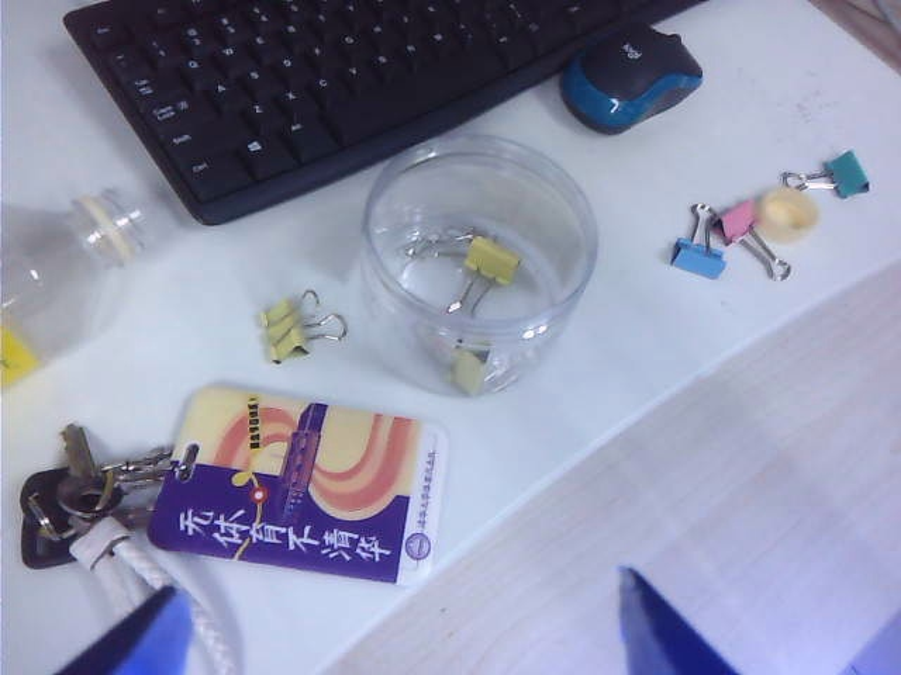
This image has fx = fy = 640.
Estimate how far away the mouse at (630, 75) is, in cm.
40.1
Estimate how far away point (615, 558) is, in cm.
33.0
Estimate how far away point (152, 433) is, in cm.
26.9
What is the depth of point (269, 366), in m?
0.290
